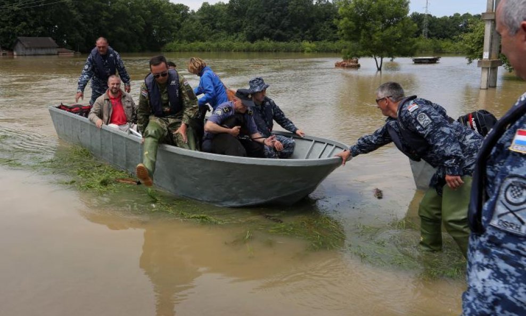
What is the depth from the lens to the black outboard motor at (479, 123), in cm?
445.3
